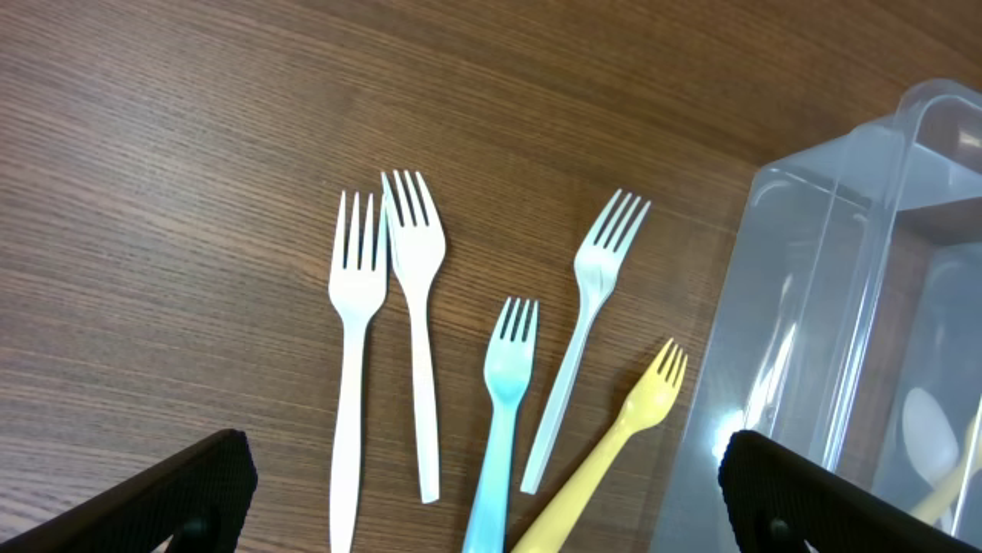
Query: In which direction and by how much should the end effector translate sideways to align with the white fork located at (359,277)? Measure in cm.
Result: left: 6.4
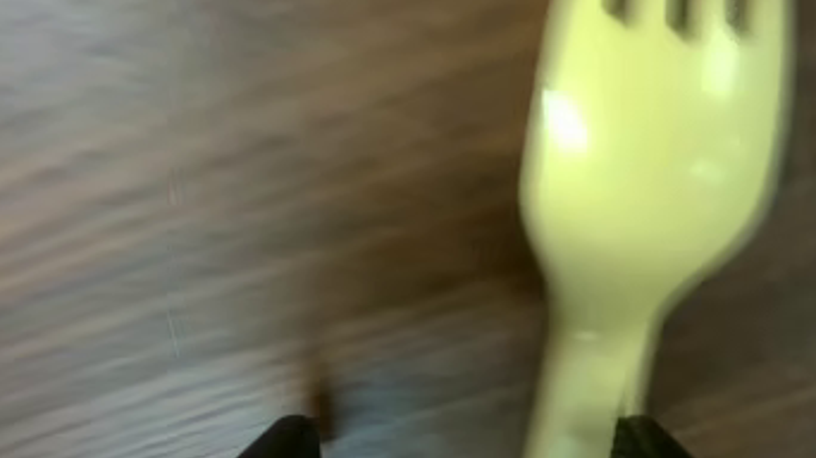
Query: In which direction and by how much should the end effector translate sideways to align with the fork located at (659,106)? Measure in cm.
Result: right: 2.0
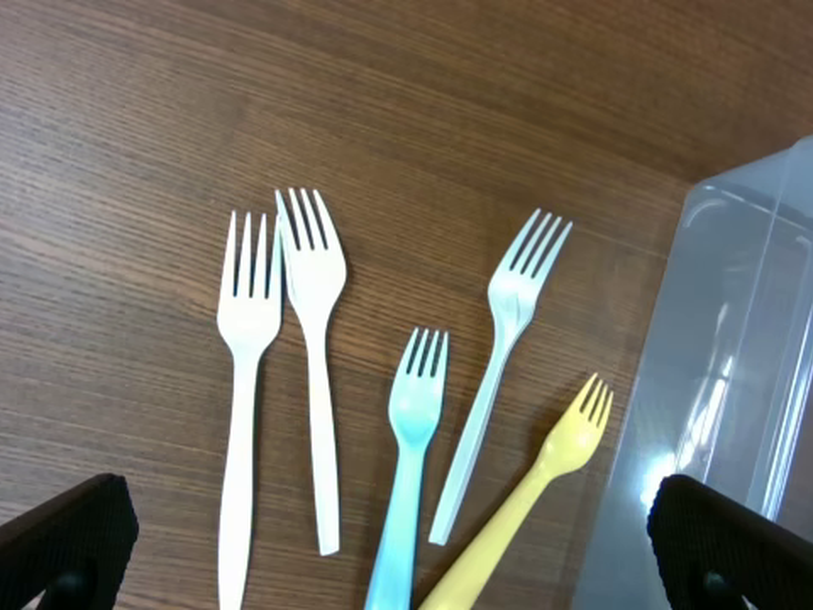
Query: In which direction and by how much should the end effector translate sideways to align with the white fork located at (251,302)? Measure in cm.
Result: left: 6.4
